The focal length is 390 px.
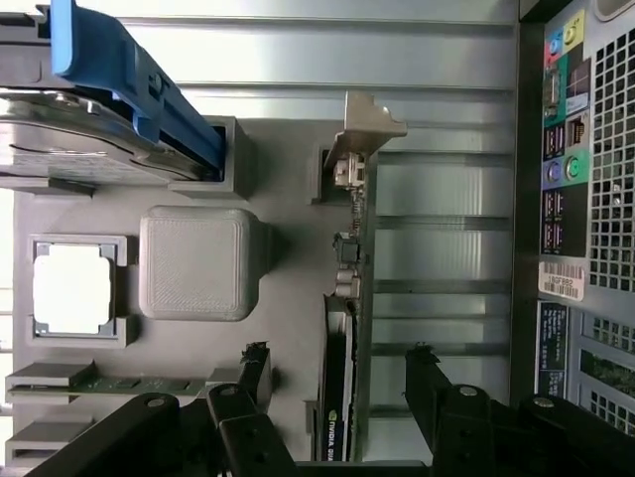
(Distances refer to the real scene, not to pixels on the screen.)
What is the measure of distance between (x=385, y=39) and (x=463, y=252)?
13.9cm

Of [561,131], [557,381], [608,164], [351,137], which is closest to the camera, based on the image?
[351,137]

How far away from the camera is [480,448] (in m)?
0.08

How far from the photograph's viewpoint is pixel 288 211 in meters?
0.23

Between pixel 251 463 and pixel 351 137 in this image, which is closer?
pixel 251 463

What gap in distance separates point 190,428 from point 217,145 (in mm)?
131

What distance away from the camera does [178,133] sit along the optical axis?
0.14 m

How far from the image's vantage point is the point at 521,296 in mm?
227

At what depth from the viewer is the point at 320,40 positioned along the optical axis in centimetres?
23.7

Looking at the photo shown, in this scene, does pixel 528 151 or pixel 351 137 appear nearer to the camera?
pixel 351 137

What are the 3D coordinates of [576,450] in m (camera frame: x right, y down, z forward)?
(0.053, 0.042, 0.079)

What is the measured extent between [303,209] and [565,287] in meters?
0.15

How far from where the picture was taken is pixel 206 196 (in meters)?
0.21

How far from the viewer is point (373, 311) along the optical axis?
243 mm

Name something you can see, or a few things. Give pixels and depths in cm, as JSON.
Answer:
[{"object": "gpu", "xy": [346, 339], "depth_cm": 16.2}]

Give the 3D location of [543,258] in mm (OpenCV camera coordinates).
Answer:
(130, 9, 222)

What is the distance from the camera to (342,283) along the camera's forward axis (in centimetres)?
16.7

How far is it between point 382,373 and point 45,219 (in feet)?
0.74
